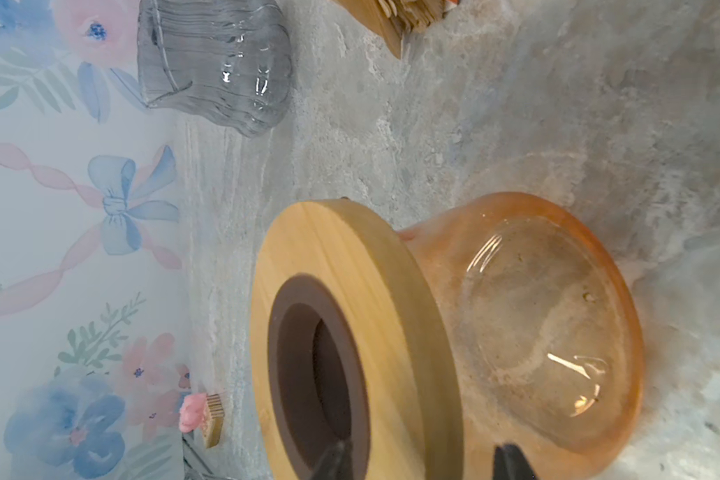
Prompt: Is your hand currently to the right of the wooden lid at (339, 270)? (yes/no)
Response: Yes

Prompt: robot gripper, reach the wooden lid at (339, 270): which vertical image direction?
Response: Up

